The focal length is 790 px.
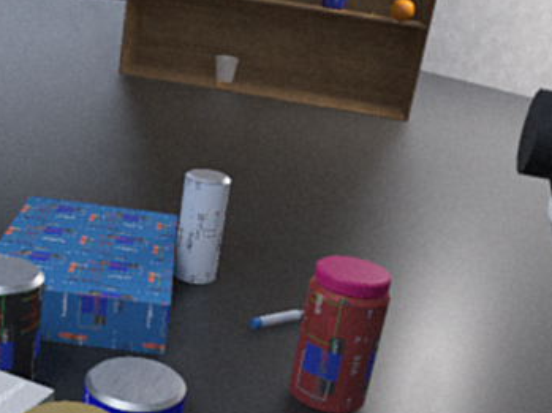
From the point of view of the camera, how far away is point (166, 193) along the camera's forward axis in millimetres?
1300

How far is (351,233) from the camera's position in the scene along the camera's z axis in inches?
49.78

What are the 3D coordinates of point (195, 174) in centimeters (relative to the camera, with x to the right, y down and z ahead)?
(-9.5, -3.7, 92.6)

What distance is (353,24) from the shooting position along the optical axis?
257.6 cm

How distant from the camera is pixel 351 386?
71.0cm

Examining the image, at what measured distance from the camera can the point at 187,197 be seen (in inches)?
36.49

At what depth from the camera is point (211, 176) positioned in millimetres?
931

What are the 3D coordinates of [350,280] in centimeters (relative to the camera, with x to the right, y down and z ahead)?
(6.3, 6.4, 68.3)

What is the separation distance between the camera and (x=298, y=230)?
1.233 meters

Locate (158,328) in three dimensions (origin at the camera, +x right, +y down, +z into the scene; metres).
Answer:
(-0.114, 0.119, 0.761)

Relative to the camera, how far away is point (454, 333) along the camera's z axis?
0.954 metres

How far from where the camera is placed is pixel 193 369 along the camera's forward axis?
755mm
